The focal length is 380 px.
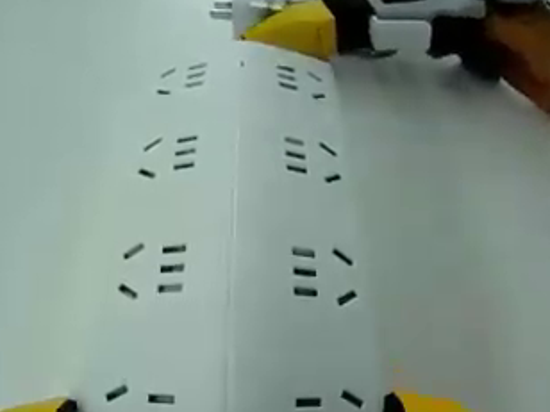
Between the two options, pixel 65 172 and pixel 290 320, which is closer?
pixel 290 320

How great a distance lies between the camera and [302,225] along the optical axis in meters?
0.118

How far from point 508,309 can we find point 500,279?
15 mm

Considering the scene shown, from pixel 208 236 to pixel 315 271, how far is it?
0.033m

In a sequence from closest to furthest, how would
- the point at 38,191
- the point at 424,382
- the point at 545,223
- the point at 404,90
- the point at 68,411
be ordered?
1. the point at 68,411
2. the point at 424,382
3. the point at 38,191
4. the point at 545,223
5. the point at 404,90

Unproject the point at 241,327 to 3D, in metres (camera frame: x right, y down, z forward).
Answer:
(-0.008, 0.031, 0.094)

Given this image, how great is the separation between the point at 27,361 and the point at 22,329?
0.53 inches

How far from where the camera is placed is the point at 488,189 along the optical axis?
0.179 meters

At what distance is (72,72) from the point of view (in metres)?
0.200

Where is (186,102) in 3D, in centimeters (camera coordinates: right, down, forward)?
(-3.4, -4.1, 14.1)

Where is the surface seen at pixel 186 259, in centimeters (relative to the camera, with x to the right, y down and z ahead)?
(-2.5, 1.5, 10.4)

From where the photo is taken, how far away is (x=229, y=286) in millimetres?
100

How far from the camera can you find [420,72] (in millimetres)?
228

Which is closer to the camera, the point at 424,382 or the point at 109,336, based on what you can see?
the point at 109,336

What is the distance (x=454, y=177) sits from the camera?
18.1 centimetres

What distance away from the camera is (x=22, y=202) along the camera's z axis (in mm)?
148

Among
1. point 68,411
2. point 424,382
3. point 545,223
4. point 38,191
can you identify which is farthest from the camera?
point 545,223

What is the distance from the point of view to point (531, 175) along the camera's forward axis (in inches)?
7.52

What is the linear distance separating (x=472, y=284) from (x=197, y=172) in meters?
0.125

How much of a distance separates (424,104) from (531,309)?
129 mm

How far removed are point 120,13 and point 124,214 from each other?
0.680 feet

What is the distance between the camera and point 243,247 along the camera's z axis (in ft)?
0.354

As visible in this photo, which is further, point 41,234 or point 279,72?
point 279,72
